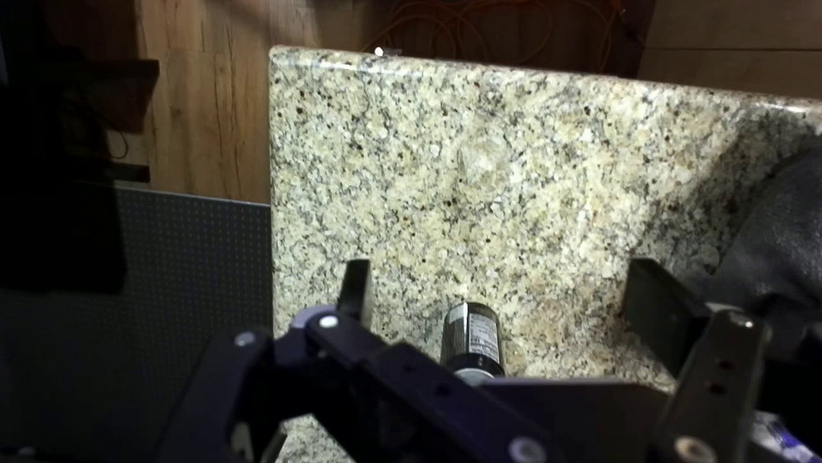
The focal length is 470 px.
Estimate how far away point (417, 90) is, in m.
0.463
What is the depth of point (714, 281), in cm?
46.3
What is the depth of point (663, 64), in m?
1.023
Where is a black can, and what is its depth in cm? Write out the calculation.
Position in the image: (472, 346)
Endpoints: (442, 346), (500, 339)
Apparent span = sqrt((500 - 442)^2 + (346 - 339)^2) = 58 px
Physical span ≈ 6.0 cm
Distance = focal length * physical span / apparent span = 470 * 6.0 / 58 = 48.6 cm
